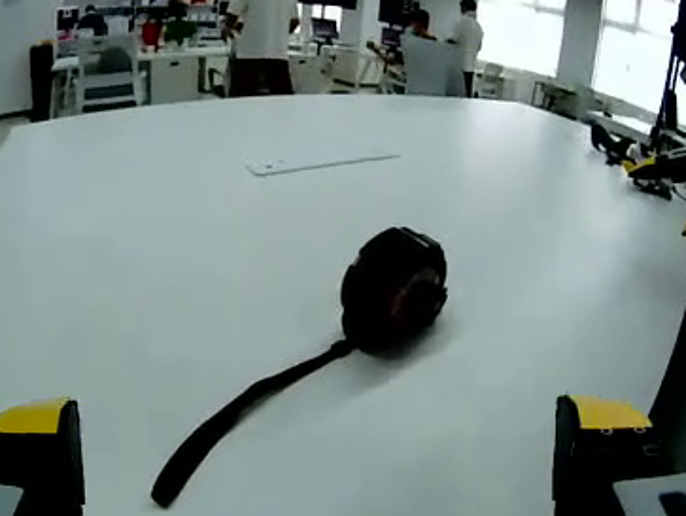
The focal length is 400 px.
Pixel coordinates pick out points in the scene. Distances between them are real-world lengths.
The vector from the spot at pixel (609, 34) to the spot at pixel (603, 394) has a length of 6.144 metres.
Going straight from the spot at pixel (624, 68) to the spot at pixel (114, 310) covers 6.171 metres.
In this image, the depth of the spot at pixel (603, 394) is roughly 0.268 metres.
